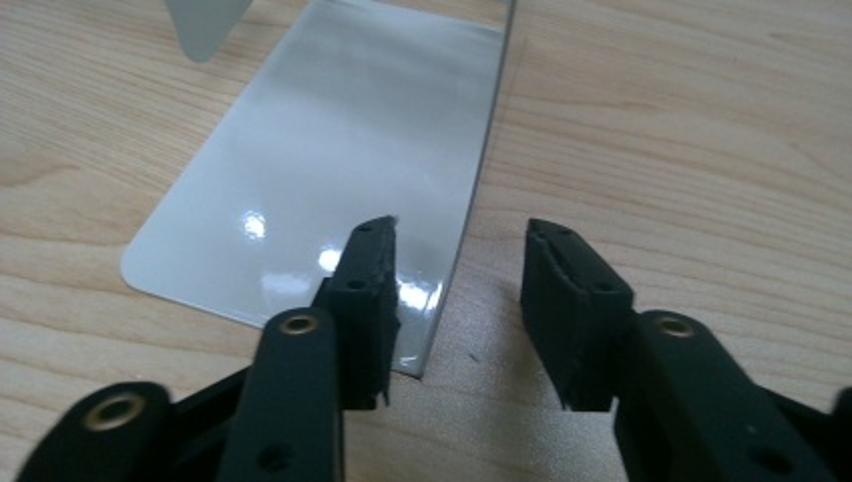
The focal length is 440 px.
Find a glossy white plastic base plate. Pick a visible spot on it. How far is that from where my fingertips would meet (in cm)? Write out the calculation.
Where the fingertips would meet: pixel (459, 266), depth ≈ 11.2 cm
Glossy white plastic base plate: pixel (344, 145), depth ≈ 13.7 cm
Ahead = object depth - fingertip depth = 13.7 - 11.2 = 2.5 cm
Right of the fingertips ≈ -3.4 cm
Down from the fingertips ≈ -3.6 cm
Total distance = sqrt(ahead^2 + right^2 + down^2) = sqrt(2.5^2 + (-3.4)^2 + (-3.6)^2) = 5.5 cm
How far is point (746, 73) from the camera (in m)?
0.162
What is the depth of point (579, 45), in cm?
16.7
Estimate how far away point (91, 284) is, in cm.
11.2
